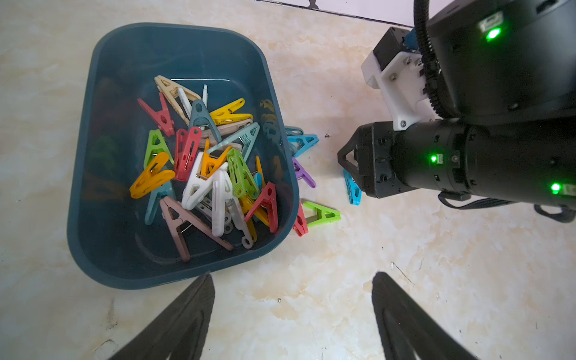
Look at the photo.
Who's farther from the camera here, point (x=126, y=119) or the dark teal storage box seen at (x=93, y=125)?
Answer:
point (x=126, y=119)
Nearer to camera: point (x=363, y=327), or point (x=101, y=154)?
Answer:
point (x=101, y=154)
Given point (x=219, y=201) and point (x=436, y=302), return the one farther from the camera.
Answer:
point (x=436, y=302)
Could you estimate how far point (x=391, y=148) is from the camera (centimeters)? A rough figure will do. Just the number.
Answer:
19
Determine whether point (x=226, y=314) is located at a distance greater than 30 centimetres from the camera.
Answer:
No
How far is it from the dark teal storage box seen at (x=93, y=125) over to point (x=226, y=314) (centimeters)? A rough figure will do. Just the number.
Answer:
19
